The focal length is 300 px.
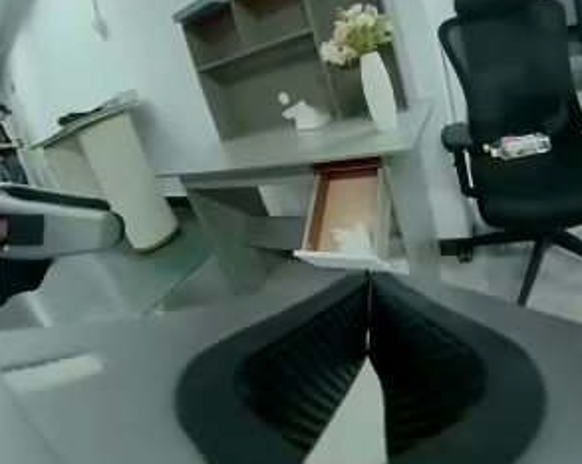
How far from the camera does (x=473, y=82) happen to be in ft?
2.886

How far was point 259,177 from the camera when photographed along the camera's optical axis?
91.6 centimetres

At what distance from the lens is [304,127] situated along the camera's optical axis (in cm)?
103.4

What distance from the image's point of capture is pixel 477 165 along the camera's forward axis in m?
0.902

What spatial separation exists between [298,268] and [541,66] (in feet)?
4.651

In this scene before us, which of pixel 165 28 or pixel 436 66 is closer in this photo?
pixel 436 66

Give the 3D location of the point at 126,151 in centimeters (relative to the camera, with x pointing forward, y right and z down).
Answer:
(150.2, -86.0, -35.7)

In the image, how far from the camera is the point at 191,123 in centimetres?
157.3

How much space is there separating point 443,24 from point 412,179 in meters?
0.657

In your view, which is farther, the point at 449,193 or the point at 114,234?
the point at 449,193

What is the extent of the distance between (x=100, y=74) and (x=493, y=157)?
8.028 feet

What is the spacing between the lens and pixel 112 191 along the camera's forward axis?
1.548 metres

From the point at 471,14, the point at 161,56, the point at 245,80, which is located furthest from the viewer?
the point at 161,56

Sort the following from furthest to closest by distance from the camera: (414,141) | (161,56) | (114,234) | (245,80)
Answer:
1. (161,56)
2. (245,80)
3. (414,141)
4. (114,234)

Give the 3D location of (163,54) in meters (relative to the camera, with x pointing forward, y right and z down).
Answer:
(1.404, -0.722, -0.866)

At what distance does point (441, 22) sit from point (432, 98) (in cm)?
44.6

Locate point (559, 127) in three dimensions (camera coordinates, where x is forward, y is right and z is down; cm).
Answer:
(78.9, 99.1, -32.2)

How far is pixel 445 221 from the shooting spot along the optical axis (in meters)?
1.128

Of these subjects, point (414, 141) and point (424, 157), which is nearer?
point (414, 141)

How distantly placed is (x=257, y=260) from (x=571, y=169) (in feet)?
4.437

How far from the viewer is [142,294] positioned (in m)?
1.342

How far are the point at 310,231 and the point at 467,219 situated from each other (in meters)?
0.710

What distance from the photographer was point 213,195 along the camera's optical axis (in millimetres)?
1306
